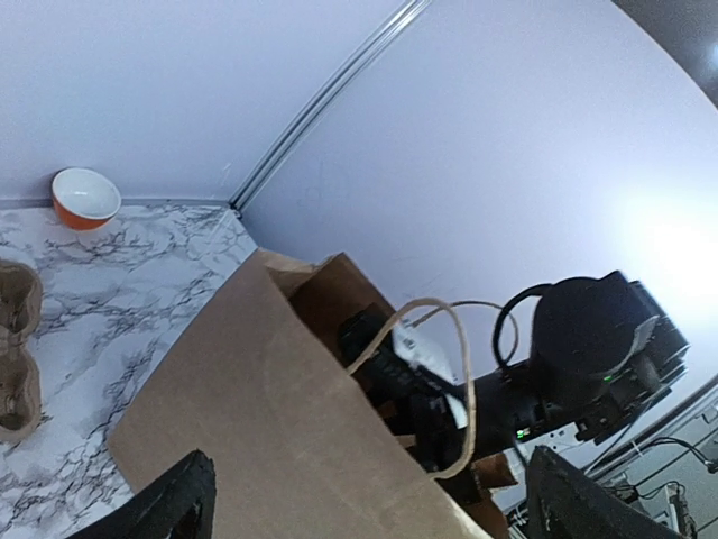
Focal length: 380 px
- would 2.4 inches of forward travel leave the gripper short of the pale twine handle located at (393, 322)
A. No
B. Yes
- B. Yes
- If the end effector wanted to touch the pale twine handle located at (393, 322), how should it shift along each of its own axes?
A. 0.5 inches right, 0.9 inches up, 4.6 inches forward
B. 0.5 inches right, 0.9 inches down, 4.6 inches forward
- B. 0.5 inches right, 0.9 inches down, 4.6 inches forward
